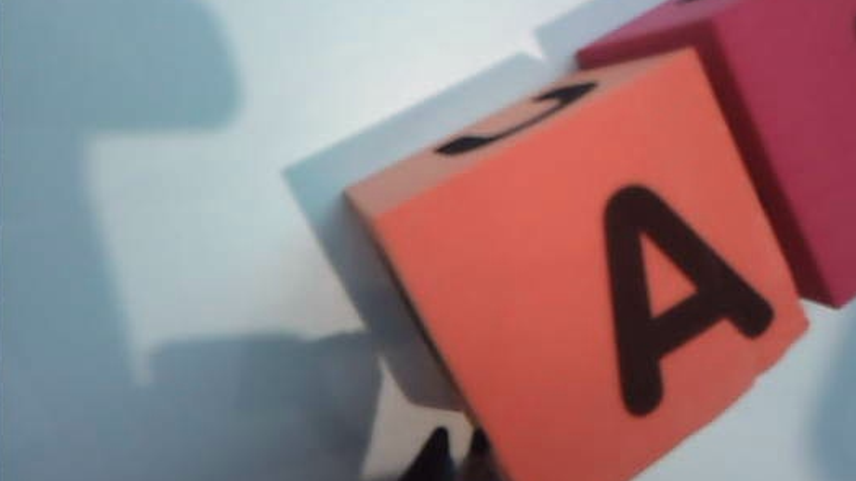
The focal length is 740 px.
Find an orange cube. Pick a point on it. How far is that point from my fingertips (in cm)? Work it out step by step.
Where the fingertips would meet: pixel (456, 460), depth ≈ 9.5 cm
Orange cube: pixel (578, 246), depth ≈ 10.1 cm
Ahead = object depth - fingertip depth = 10.1 - 9.5 = 0.6 cm
Right of the fingertips ≈ 1.6 cm
Down from the fingertips ≈ -2.7 cm
Total distance = √(ahead² + right² + down²) = √(0.6² + 1.6² + (-2.7)²) = 3.2 cm
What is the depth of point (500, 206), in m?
0.097
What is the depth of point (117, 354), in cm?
13.1
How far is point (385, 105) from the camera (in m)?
0.143
